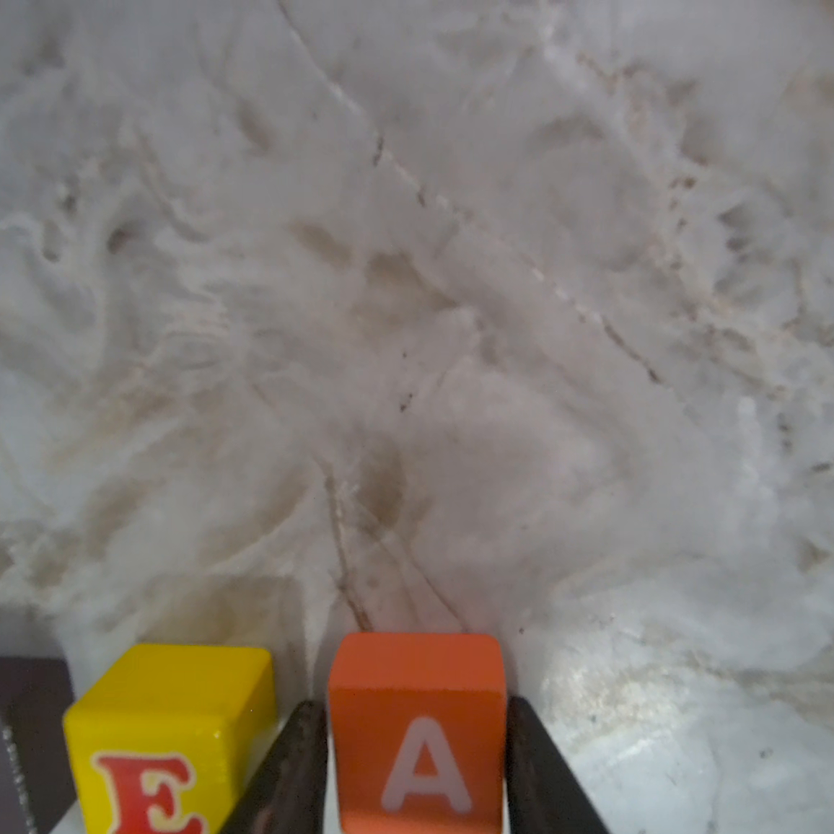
I want to know how far the block at (420,736) is from the camera. (Unit: mm) Format: JSON
=> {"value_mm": 81}
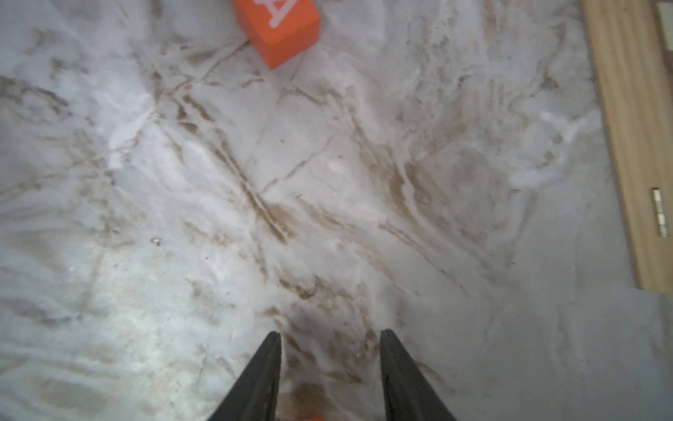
I want to know how far the block at (280,28) is from the camera. (Unit: mm) Format: JSON
=> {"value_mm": 106}
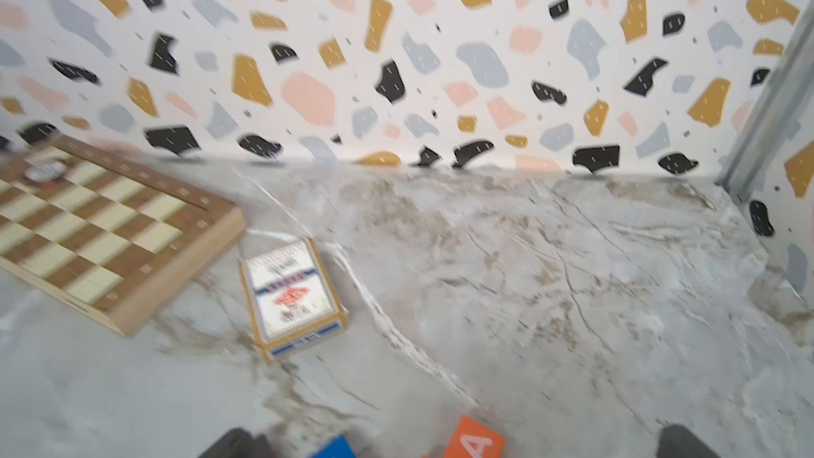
I want to know how far the block at (474,450) is from the camera. (Unit: mm) Format: JSON
=> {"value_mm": 245}
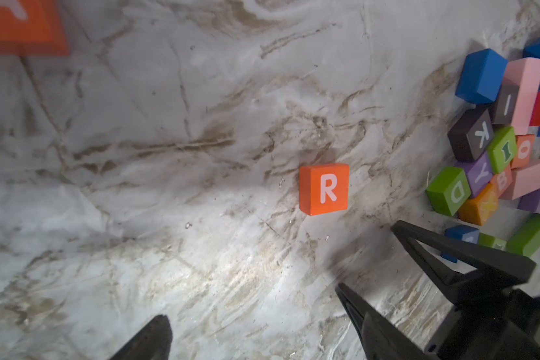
I want to know how far the block at (8,24) is from the camera. (Unit: mm) Format: JSON
=> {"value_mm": 79}
